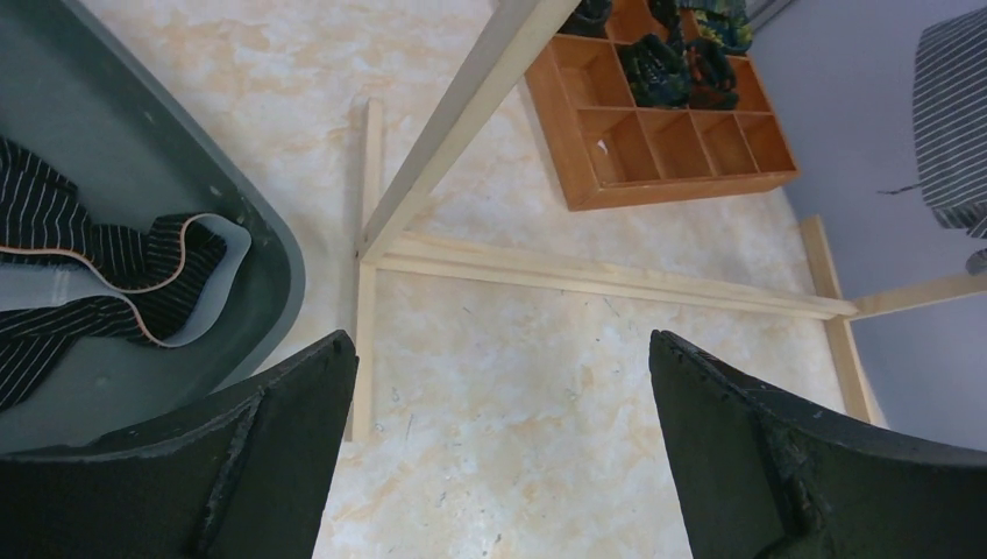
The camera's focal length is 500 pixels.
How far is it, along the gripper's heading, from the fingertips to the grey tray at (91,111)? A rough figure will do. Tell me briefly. About 218 millimetres.
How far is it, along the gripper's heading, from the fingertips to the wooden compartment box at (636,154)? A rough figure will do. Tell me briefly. About 361 millimetres.
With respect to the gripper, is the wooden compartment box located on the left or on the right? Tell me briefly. Right for the wooden compartment box.
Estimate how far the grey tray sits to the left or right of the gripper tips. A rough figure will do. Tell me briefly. Roughly 274 millimetres to the left.
